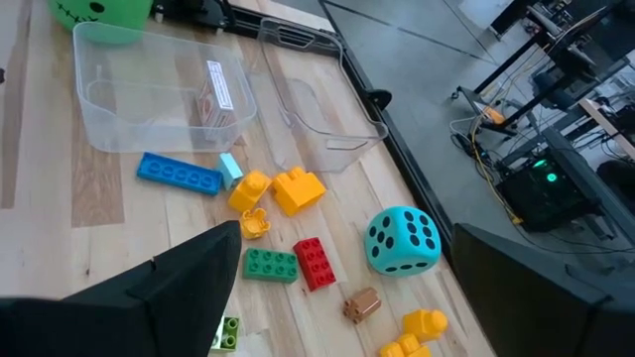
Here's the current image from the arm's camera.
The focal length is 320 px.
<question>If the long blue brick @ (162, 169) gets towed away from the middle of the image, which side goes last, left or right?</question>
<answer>right</answer>
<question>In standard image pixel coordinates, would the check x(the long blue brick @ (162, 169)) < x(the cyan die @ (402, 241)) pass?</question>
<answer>yes</answer>
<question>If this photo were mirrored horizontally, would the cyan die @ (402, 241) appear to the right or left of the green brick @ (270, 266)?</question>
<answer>left</answer>
